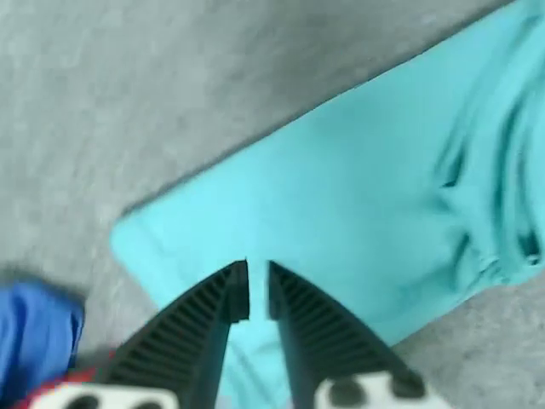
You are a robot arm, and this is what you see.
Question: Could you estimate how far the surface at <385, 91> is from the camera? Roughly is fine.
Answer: 21 cm.

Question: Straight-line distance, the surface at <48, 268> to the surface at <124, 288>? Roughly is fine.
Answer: 5 cm.

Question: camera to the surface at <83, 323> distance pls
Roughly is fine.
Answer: 24 cm.

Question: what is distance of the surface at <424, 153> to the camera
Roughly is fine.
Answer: 22 cm.

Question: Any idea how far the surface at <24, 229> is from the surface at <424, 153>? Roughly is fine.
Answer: 24 cm.

